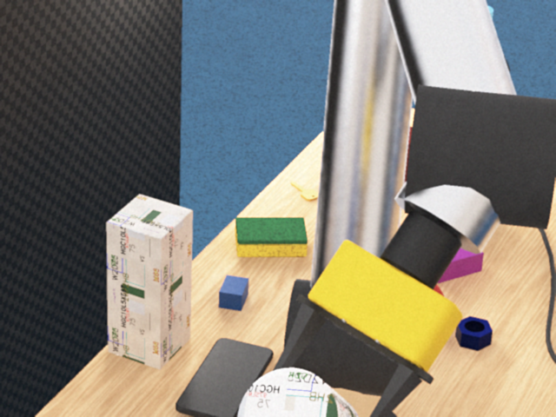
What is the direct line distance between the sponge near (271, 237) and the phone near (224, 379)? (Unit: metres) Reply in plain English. Estimated: 0.3 metres.
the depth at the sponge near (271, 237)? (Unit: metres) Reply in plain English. Roughly 2.2 metres.
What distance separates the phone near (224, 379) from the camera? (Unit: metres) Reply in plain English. Looks like 1.9 metres.
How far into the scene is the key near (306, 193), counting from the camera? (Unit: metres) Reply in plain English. About 2.3 metres.
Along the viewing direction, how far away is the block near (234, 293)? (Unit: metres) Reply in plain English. The block near (234, 293) sits about 2.1 metres away.
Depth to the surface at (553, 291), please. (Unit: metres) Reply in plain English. 2.1 metres from the camera.
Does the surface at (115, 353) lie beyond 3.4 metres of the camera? no
